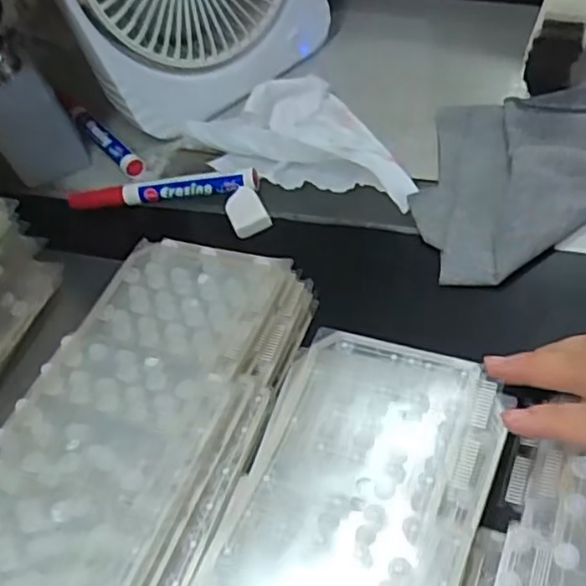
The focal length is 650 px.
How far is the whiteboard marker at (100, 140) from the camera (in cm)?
53.4
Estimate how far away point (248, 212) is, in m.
0.453
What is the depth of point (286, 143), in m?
0.463
